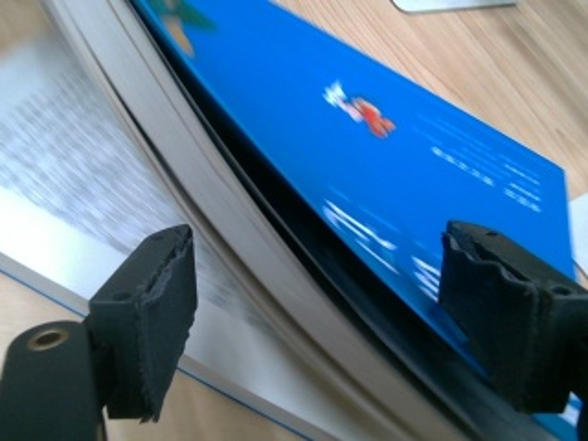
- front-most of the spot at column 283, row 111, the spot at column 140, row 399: spot at column 140, row 399
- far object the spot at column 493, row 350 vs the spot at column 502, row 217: spot at column 502, row 217
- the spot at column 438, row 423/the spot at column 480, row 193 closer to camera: spot at column 438, row 423
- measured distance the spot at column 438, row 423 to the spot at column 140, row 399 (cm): 7
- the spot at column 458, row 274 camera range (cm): 9
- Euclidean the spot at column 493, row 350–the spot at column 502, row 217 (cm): 11
